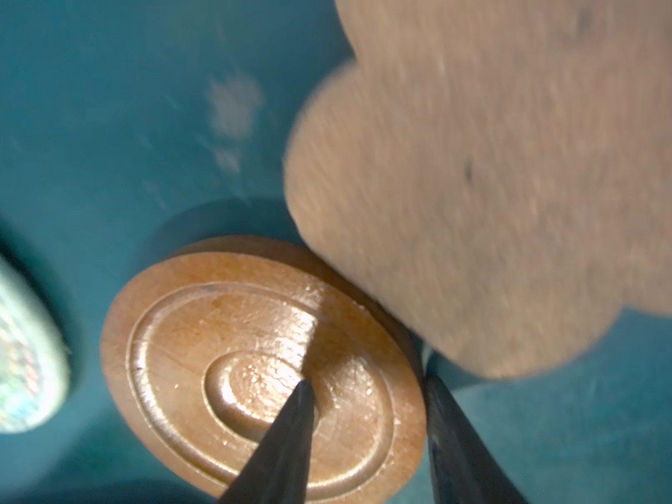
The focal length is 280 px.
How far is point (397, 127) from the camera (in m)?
0.063
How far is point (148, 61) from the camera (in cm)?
7.0
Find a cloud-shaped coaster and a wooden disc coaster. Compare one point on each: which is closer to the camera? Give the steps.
Cloud-shaped coaster: pixel (503, 174), depth ≈ 6.4 cm
Wooden disc coaster: pixel (220, 340), depth ≈ 8.9 cm
Compare the depths: 6.4 < 8.9
Closer: cloud-shaped coaster
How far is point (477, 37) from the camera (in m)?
0.055
